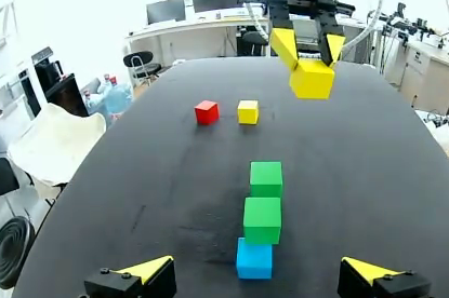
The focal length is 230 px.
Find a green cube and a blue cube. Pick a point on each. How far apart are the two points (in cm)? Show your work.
Green cube: pixel (263, 211), depth ≈ 19.1 cm
Blue cube: pixel (253, 258), depth ≈ 18.8 cm
Gap across the image ≈ 4.3 cm
Depth gap = 19.1 − 18.8 = 0.3 cm
Total distance = √(gap across the image² + depth gap²) = √(4.3² + 0.3²) = 4.3 cm
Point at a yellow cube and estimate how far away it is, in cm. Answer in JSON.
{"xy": [249, 112], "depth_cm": 37.3}
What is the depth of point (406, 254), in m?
0.21
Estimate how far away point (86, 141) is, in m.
1.06
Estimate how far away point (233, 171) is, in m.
0.31
